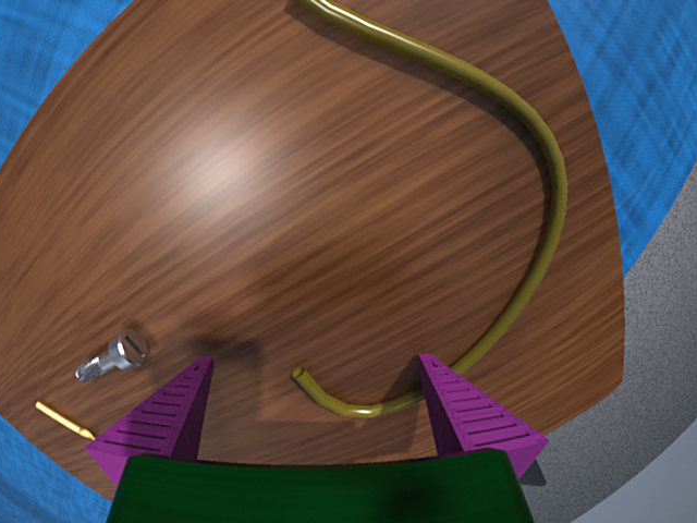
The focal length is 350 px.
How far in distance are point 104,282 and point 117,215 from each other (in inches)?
1.16

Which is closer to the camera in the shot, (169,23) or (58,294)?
(169,23)

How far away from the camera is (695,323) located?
1.398m

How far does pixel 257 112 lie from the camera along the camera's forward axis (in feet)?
0.291

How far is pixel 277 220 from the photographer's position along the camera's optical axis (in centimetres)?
10.3

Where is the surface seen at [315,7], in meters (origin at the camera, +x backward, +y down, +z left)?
(-0.073, -0.064, 0.007)

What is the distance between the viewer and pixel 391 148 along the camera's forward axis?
3.78 inches

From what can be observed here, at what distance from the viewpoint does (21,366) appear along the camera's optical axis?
127 mm

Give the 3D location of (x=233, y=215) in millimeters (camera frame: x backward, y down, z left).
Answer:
(-101, -14, 34)

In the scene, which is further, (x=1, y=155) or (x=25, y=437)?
(x=25, y=437)

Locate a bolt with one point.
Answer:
[122, 353]

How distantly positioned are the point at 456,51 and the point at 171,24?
8.1cm

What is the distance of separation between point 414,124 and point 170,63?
72mm

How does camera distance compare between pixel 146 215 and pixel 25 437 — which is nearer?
pixel 146 215

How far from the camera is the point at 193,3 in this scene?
0.072m

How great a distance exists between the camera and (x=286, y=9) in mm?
76

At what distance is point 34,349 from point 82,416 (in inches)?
1.96

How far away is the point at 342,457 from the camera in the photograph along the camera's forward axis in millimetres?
161
